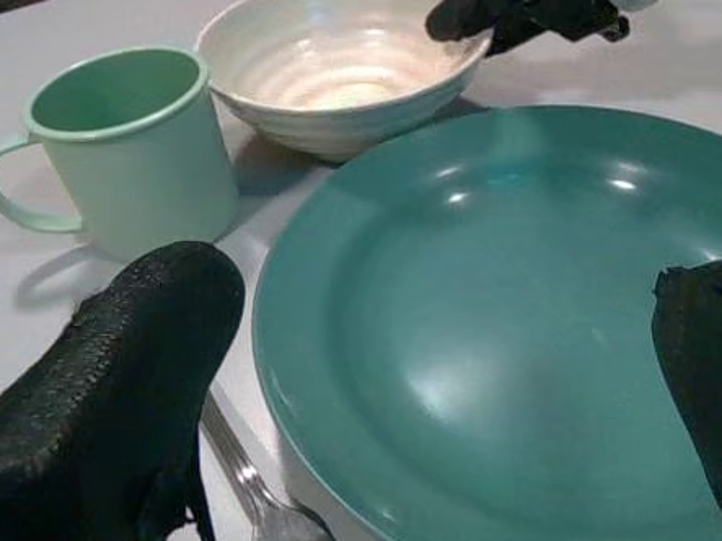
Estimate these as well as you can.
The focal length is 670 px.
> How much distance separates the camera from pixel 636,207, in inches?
11.0 inches.
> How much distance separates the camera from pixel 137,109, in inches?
12.8 inches.
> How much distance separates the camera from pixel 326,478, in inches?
7.6 inches.
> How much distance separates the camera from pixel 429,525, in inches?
7.4 inches.
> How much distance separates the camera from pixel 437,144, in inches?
11.9 inches.
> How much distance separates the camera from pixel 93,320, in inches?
2.9 inches.
